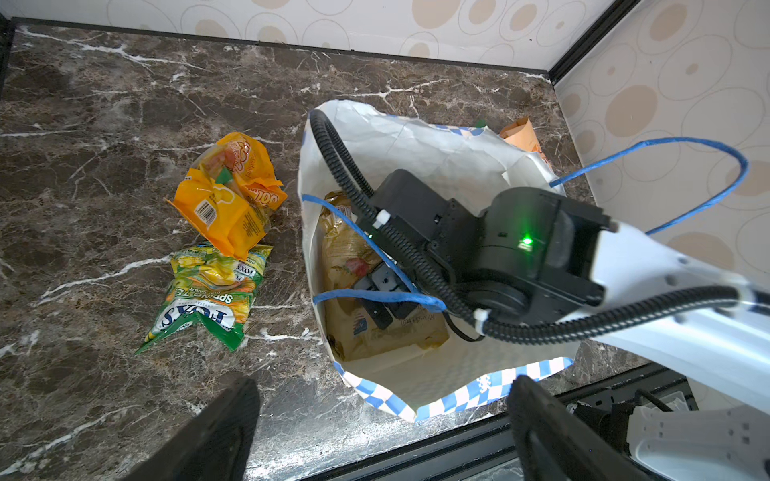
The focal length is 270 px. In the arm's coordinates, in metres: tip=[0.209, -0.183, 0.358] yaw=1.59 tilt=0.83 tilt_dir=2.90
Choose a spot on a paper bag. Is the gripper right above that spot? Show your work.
Paper bag: at (416, 137)
Where the gripper would land: (318, 352)
Offset right in the image ≈ 0.071 m
Offset up in the image ≈ 0.200 m
Image right, in the arm's axes = (cos(yaw), sin(yaw)) = (cos(1.59), sin(1.59)) = (-0.019, 1.000)
Image up, in the arm's axes = (-sin(yaw), cos(yaw)) = (-1.000, -0.019)
Move = offset right × image right + offset up × image up = 0.071 × (-0.019, 1.000) + 0.200 × (-1.000, -0.019) = (-0.201, 0.067) m
Target = tip + move = (0.209, -0.183) + (-0.201, 0.067) = (0.008, -0.116) m
Length of the move = √((-0.201)² + 0.067²) = 0.212 m
Lined up (within 0.02 m)? 0.212 ≥ 0.02, so no
